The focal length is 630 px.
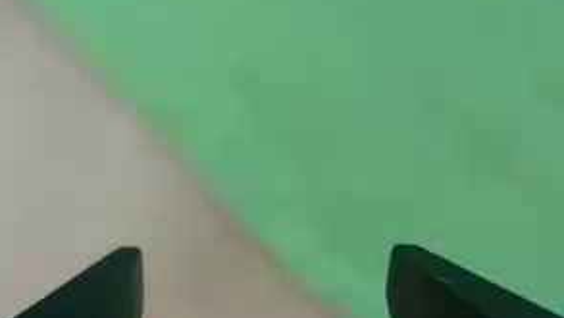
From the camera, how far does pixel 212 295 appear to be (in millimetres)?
187

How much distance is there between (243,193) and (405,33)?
2.74 inches

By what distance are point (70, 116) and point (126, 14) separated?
0.036 meters

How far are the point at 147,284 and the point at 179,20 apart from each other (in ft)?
0.270

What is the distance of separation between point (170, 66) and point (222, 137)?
0.028 m

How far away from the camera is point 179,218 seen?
188 millimetres

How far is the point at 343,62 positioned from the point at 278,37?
0.85 inches

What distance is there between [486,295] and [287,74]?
117mm

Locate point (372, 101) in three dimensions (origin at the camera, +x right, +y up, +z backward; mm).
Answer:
(27, 17, -195)

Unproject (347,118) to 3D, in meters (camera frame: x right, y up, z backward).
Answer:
(0.019, 0.012, -0.194)

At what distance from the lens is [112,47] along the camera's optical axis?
0.191 metres

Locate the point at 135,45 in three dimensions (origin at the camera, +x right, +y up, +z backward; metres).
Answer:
(-0.046, 0.035, -0.192)

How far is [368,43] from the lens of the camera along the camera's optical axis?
0.645 ft

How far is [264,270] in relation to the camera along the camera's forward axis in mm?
189

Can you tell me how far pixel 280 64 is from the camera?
7.64 inches

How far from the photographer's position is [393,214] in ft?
0.633

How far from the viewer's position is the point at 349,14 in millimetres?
197

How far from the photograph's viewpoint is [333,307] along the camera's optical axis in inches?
7.45
